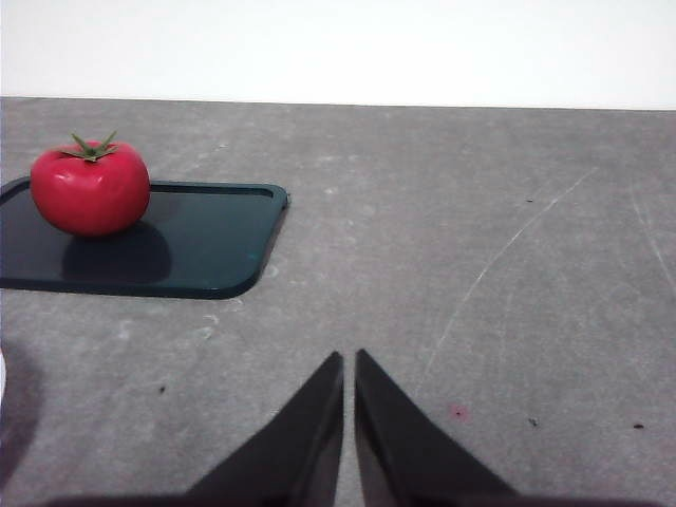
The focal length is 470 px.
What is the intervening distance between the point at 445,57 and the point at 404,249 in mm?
387

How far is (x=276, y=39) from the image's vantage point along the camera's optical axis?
64.9cm

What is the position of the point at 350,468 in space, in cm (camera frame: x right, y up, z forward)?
(0.2, -10.1, 22.3)

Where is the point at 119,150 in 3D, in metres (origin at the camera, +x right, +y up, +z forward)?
(-0.175, 0.079, 0.371)

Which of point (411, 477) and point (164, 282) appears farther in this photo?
point (164, 282)

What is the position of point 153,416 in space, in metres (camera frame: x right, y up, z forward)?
(-0.099, -0.085, 0.247)

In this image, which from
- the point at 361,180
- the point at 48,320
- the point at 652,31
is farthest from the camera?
the point at 652,31

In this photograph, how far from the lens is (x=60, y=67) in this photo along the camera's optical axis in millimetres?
685

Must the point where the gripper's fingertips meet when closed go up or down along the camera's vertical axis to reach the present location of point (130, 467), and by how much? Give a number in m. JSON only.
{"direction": "down", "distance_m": 0.071}

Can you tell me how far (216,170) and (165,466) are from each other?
337mm

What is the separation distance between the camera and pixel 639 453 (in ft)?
0.753

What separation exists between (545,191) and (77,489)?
431mm

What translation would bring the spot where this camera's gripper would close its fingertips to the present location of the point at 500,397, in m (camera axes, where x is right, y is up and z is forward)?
(0.082, -0.049, 0.134)

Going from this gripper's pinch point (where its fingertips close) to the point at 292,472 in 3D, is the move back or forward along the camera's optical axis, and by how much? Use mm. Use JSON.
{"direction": "back", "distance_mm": 52}

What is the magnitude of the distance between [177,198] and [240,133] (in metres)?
0.180

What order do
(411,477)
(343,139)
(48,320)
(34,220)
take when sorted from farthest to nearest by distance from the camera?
(343,139) → (34,220) → (48,320) → (411,477)

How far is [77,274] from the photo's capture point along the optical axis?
1.121 feet

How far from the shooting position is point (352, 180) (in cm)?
48.2

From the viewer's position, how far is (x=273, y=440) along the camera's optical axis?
8.0cm

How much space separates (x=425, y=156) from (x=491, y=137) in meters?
0.106

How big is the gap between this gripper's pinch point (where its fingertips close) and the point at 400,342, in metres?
0.174

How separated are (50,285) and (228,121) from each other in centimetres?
35.5

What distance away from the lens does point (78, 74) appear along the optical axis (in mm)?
689

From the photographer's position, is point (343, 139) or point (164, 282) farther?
point (343, 139)

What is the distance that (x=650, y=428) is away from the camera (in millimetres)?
242

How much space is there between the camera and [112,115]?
64.3cm

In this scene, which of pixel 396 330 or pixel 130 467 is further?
pixel 396 330
